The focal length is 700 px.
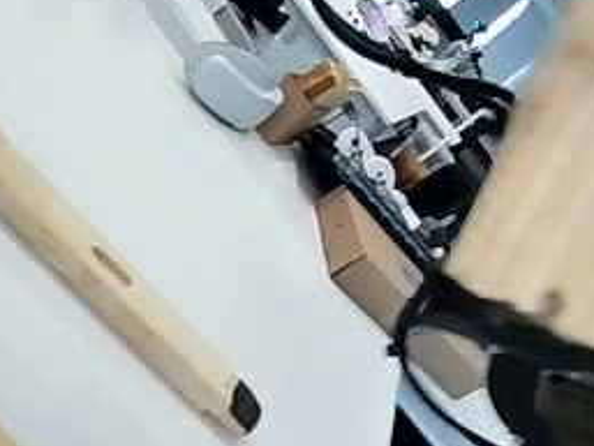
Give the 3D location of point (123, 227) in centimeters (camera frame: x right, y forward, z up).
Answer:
(-11.0, 44.8, -0.1)

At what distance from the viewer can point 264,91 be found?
72.2 cm

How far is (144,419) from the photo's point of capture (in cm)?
33.1

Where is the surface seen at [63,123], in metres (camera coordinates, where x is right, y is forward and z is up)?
(-0.158, 0.478, 0.068)

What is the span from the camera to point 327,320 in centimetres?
63.6

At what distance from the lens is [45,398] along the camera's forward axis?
287mm

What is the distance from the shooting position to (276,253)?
65.0 cm

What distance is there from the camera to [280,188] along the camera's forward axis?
76.9 cm

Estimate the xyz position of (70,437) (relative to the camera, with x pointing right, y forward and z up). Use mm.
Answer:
(-97, 282, -92)

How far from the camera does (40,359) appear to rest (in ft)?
0.993

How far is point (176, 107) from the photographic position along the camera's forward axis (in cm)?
68.5

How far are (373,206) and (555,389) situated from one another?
73.5cm

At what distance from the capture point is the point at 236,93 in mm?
708
